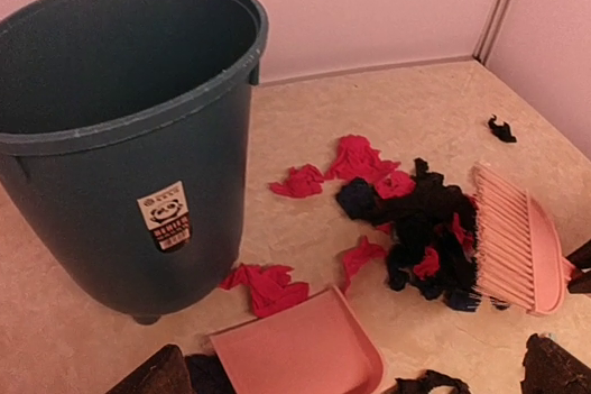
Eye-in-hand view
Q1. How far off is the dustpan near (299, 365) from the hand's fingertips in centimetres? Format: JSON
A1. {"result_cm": 30.0}

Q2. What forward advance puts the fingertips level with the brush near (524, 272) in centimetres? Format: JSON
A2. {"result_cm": 16.3}

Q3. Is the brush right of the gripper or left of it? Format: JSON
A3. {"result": "right"}

